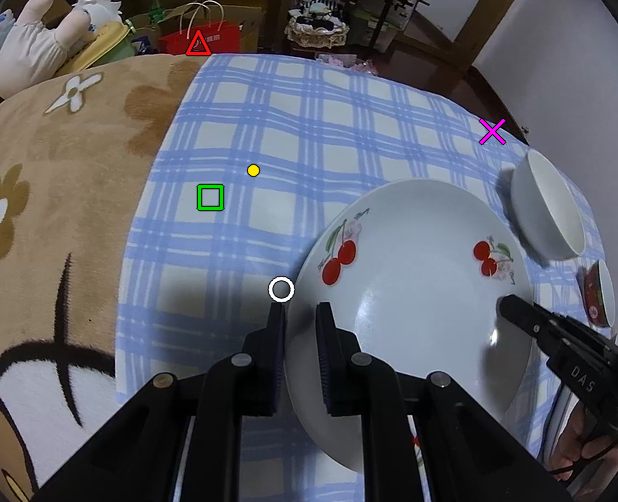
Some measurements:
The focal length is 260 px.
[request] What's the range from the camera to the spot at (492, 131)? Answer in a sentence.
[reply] The spot at (492, 131) has a depth from the camera of 264 millimetres.
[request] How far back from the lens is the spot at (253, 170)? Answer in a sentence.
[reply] The spot at (253, 170) has a depth from the camera of 167 millimetres.
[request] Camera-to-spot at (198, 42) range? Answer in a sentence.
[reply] Looking through the camera, the spot at (198, 42) is about 480 millimetres away.
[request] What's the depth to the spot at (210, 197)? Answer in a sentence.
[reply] The spot at (210, 197) has a depth from the camera of 155 millimetres.
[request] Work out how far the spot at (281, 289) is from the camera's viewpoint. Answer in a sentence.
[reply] Looking through the camera, the spot at (281, 289) is about 150 millimetres away.
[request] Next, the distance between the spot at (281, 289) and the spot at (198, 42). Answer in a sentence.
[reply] The distance of the spot at (281, 289) from the spot at (198, 42) is about 737 millimetres.
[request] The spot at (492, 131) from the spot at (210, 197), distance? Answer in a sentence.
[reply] The distance separating the spot at (492, 131) and the spot at (210, 197) is roughly 365 millimetres.
